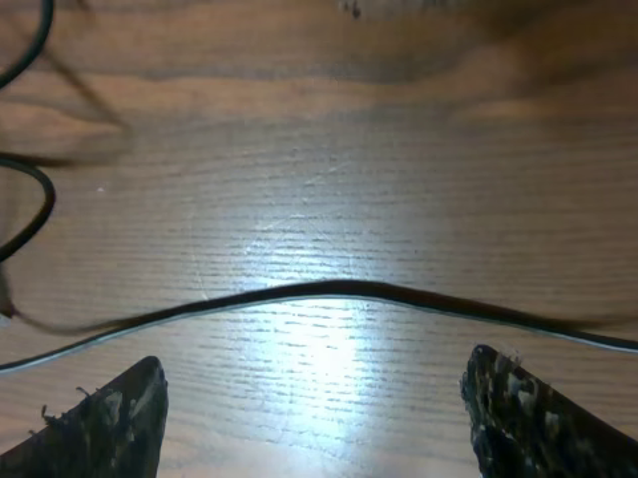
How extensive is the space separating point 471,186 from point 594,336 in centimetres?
8.1

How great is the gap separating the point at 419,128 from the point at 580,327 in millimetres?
105

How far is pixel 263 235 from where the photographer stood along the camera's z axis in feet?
0.629

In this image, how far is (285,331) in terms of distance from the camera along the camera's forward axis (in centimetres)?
20.6

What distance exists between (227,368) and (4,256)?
0.134 meters

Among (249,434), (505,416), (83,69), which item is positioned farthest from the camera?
(249,434)

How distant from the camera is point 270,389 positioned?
0.720 feet

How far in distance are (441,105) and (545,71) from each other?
0.117 feet

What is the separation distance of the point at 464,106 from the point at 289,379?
148 mm

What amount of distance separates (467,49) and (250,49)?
8.0 cm

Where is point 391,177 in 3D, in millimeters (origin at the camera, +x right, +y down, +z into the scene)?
(29, -25, 173)

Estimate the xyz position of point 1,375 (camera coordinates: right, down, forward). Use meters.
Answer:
(-0.194, 0.084, 0.255)

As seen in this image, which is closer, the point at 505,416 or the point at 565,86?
the point at 505,416

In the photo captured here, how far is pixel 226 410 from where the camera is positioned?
230 mm

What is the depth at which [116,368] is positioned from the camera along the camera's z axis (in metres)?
0.235

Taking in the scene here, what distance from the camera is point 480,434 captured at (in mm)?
80

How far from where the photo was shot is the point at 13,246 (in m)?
0.221

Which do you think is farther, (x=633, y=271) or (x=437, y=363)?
(x=437, y=363)

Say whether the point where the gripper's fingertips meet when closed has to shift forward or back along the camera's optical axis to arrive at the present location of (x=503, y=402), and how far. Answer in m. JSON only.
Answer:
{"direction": "back", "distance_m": 0.019}

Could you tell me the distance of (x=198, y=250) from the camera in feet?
0.657

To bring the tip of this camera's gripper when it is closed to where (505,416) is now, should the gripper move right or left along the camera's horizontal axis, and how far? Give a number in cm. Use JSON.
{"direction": "right", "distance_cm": 3.5}

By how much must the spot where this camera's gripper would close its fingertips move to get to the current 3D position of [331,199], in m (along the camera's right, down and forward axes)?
(0.009, -0.051, 0.085)

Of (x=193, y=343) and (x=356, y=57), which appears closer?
(x=356, y=57)

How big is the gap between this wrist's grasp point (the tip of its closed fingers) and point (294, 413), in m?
0.138

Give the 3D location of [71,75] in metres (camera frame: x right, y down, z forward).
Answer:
(-0.108, -0.072, 0.183)

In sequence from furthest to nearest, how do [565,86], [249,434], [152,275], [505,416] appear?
[249,434] > [152,275] > [565,86] > [505,416]

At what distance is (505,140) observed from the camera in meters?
0.160
